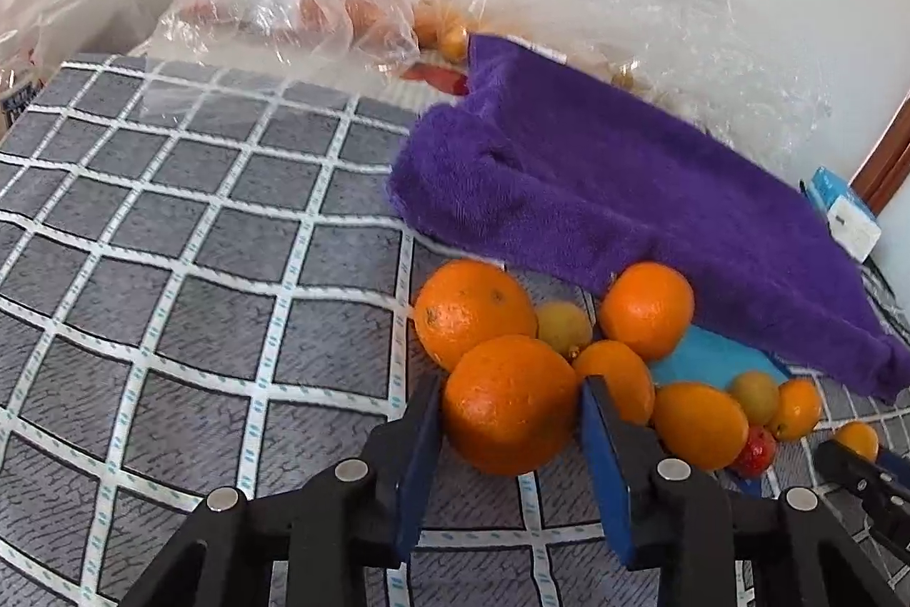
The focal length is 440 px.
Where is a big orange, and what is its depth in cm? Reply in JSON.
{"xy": [508, 408], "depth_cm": 10.2}
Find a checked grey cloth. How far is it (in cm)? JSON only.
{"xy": [161, 279], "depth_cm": 11.9}
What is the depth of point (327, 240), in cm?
16.1
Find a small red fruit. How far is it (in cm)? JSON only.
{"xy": [758, 451], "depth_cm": 14.9}
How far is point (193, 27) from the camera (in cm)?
18.3
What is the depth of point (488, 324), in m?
0.133
